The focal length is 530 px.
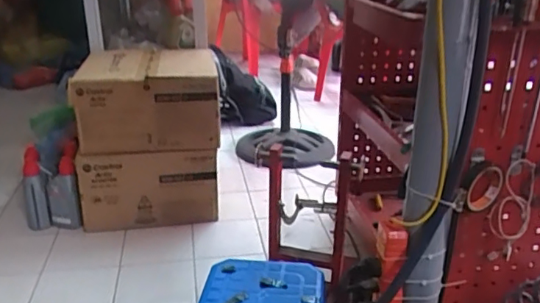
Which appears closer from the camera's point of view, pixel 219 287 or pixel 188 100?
pixel 219 287

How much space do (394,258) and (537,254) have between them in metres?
0.38

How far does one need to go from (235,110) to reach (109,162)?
1.11 meters

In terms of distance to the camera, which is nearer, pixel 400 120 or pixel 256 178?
pixel 400 120

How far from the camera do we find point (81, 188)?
5.376ft

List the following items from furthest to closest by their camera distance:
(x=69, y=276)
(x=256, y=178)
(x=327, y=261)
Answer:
(x=256, y=178) → (x=69, y=276) → (x=327, y=261)

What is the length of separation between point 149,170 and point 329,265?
2.153 feet

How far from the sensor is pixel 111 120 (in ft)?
5.16

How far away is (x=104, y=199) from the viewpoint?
1655mm

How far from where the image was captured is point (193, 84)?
154.8 centimetres

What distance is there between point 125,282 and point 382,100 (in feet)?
2.92

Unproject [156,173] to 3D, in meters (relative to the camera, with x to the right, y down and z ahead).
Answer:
(-0.353, 0.070, 1.648)

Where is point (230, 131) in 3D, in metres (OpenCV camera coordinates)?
(-0.190, -0.098, 2.559)

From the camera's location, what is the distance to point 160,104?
5.139 feet

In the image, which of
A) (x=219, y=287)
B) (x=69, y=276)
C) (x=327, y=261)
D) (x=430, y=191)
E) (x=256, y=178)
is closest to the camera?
(x=430, y=191)

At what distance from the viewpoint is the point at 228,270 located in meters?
1.01

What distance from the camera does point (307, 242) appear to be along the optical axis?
164.4 cm

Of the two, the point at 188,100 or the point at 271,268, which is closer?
the point at 271,268

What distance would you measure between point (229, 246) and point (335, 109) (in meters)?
1.34

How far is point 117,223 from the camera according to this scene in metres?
1.68

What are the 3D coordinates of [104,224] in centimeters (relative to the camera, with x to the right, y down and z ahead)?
(-52.7, 23.2, 168.5)

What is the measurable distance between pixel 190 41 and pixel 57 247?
0.88 m

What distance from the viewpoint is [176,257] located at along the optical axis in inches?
60.13
